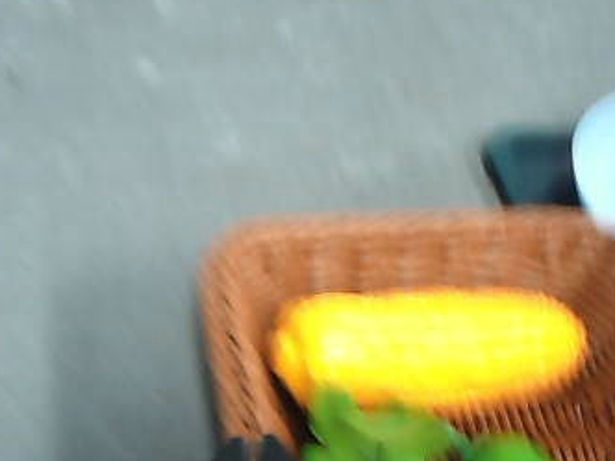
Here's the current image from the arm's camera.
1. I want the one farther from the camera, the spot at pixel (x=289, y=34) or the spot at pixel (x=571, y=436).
the spot at pixel (x=289, y=34)
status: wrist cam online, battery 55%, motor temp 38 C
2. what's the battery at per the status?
55%
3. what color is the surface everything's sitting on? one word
Gray
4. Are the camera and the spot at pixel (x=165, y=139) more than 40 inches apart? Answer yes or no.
no
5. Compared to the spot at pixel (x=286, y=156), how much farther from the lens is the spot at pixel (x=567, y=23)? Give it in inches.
6.4 inches
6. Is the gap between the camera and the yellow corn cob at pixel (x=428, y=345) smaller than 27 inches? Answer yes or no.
yes
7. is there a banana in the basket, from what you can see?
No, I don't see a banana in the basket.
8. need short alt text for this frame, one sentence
A blurry view of a yellow corn cob in a brown woven basket, with something green in front of it.
